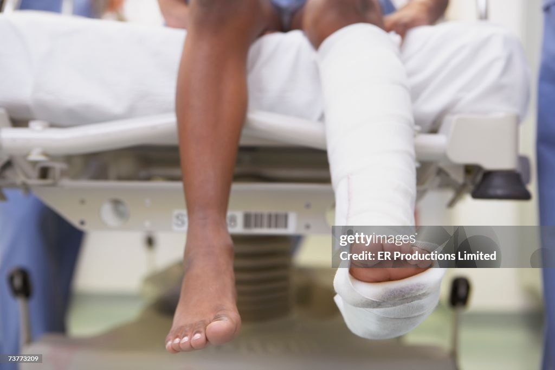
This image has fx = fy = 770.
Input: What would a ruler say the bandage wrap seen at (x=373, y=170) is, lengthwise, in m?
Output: 0.405 metres
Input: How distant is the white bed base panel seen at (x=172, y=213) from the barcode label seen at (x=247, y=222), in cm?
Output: 12.9 centimetres
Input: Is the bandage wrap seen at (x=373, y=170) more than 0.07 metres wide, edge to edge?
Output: yep
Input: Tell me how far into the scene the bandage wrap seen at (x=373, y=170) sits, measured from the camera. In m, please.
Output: 0.971 metres
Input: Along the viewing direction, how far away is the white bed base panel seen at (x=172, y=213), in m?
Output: 1.298 metres
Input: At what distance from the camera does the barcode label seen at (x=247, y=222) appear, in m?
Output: 1.279 metres
